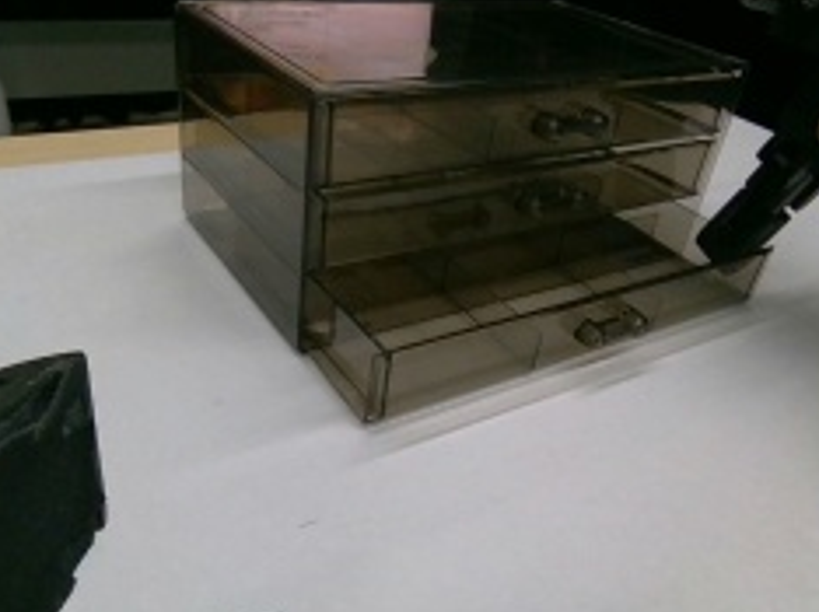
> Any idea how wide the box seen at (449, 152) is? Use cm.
25.7
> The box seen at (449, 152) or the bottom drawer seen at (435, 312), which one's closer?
box
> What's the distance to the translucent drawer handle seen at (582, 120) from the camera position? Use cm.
31.9
